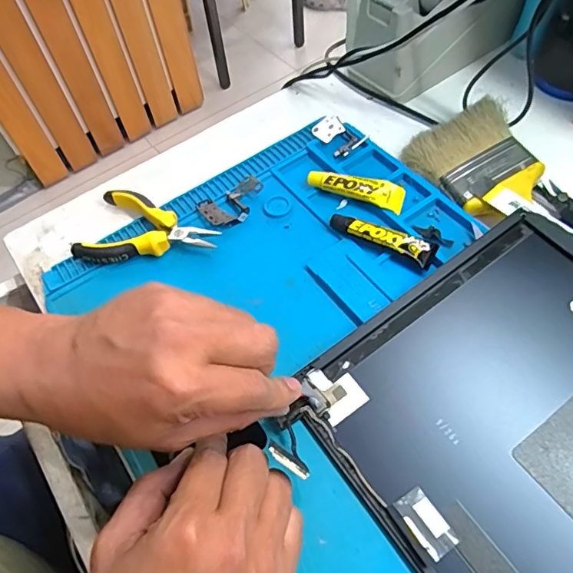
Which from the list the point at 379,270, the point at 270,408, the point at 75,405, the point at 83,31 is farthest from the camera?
the point at 83,31

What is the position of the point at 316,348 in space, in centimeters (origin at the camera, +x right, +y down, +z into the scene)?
(2.1, 4.5, 35.1)

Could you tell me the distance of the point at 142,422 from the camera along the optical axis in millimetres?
234

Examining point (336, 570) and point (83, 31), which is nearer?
point (336, 570)

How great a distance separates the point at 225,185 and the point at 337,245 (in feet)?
0.423

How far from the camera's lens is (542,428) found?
11.94 inches

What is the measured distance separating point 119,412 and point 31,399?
0.183 feet

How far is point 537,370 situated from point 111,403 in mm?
266

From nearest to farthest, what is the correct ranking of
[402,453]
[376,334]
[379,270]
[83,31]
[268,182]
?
[402,453]
[376,334]
[379,270]
[268,182]
[83,31]

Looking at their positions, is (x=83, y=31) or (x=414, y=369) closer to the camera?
(x=414, y=369)

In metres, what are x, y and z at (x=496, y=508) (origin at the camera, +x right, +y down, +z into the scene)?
(0.122, 0.129, 0.282)

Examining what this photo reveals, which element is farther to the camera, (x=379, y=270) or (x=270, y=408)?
(x=379, y=270)

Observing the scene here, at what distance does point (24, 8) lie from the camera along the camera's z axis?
4.411 feet

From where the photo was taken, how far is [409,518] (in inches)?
11.20

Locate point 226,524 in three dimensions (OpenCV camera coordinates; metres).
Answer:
(-0.030, 0.117, 0.239)

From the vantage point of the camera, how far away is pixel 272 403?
0.272 m

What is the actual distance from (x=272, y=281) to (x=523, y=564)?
0.802 ft

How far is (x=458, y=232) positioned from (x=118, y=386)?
29.8 cm

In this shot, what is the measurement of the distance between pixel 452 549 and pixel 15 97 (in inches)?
63.83

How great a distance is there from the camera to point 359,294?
14.70 inches

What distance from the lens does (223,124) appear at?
492 mm

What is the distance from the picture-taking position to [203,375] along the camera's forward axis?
23.6 centimetres

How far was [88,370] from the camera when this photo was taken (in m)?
0.243
